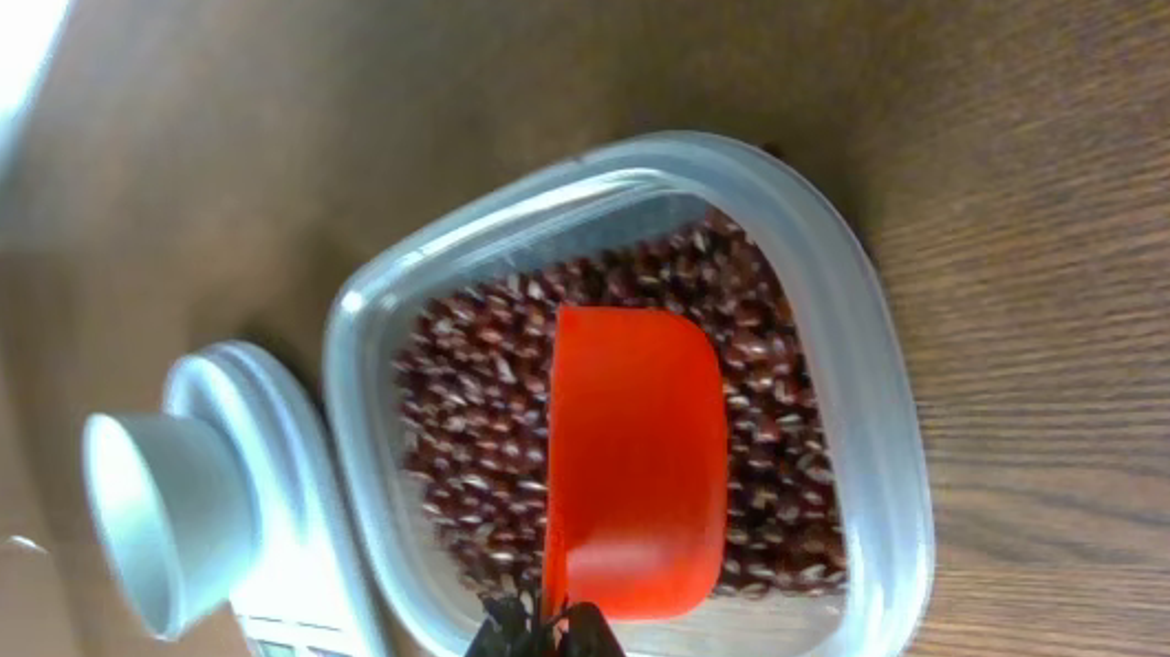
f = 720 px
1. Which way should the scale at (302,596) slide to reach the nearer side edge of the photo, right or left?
Left
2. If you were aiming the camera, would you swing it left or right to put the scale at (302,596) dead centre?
Left
